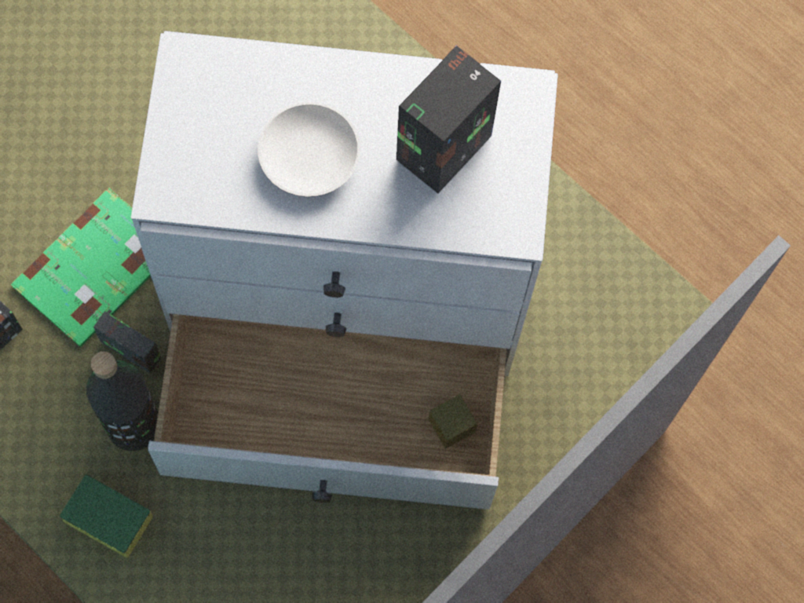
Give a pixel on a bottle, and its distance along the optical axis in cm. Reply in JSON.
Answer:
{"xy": [122, 402], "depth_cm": 221.6}

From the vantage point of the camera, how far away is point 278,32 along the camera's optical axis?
8.601 ft

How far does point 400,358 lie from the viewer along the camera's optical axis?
2451mm

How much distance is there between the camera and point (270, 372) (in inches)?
96.06

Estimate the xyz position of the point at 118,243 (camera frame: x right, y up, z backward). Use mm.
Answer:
(-409, 83, -2495)

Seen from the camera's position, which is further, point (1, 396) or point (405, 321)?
point (1, 396)

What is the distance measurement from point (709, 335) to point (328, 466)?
0.522 meters

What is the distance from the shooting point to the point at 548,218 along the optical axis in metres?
2.535

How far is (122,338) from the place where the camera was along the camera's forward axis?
2.386 metres

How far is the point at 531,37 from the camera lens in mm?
3351

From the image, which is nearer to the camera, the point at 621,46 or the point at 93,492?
the point at 93,492

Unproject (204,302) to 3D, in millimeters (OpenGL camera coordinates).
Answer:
(-256, -2, -2241)

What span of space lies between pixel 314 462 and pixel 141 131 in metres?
0.620

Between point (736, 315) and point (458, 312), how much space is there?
1.390ft

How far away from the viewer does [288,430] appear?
2414 millimetres

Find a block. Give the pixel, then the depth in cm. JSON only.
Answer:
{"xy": [452, 421], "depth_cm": 237.3}

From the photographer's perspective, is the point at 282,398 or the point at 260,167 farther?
the point at 282,398

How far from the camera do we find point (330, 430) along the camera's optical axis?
2.415 metres

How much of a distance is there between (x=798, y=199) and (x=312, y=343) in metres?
1.210
